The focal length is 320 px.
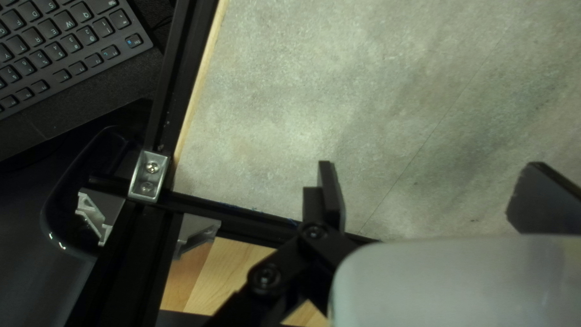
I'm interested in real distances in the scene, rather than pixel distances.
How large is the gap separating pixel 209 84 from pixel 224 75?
1.1 centimetres

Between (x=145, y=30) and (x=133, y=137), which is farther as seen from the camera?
(x=133, y=137)

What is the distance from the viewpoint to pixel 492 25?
0.206m

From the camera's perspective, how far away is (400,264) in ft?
0.246

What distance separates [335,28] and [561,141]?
219mm

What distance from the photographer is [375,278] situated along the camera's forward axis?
7.3 cm

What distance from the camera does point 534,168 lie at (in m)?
0.138

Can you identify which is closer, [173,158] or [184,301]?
[173,158]

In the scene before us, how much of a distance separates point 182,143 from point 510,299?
0.205 meters

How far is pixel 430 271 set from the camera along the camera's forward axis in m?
0.073

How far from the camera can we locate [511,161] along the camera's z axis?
27.4cm

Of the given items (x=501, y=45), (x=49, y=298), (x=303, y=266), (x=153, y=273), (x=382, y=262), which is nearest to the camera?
(x=382, y=262)

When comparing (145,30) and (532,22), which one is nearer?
(532,22)

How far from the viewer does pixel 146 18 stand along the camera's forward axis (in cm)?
35.1

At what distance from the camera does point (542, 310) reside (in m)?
0.064

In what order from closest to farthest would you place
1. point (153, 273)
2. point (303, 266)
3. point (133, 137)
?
point (303, 266)
point (153, 273)
point (133, 137)

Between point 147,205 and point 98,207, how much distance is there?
30 millimetres

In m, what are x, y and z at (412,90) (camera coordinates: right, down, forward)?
(0.085, -0.051, 0.225)

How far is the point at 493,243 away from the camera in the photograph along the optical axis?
0.080 m

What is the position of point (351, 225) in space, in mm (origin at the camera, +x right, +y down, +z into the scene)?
(55, 56, 294)

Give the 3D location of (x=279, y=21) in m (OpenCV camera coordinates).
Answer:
(-0.006, -0.084, 0.190)

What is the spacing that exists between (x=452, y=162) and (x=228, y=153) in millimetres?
181

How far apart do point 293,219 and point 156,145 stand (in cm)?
12.6
